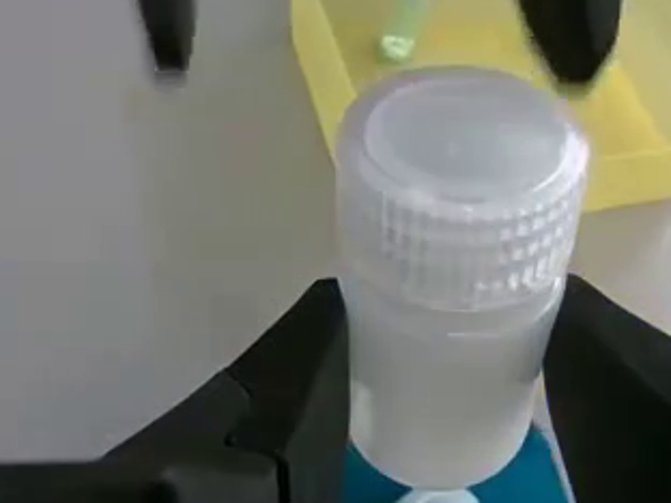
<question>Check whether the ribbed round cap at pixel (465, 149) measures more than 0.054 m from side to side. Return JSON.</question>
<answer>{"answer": false}</answer>
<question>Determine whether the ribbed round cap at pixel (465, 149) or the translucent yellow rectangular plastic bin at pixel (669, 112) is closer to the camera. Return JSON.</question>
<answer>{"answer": "ribbed round cap"}</answer>
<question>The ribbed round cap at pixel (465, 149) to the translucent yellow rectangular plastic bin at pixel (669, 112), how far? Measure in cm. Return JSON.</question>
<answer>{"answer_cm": 41.3}</answer>
